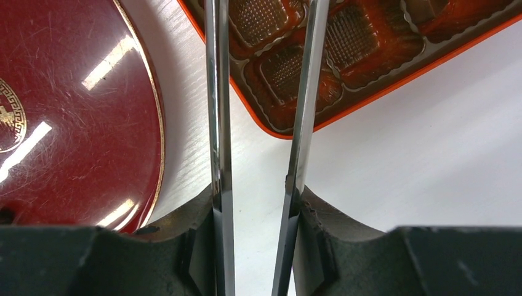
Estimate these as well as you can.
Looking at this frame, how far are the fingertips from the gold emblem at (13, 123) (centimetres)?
It measures 19.8 centimetres.
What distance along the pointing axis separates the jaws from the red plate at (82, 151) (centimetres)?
Close to 4.9 centimetres.
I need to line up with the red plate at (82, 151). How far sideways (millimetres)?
Probably 139 millimetres to the left.
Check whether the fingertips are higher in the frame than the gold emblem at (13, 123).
No.
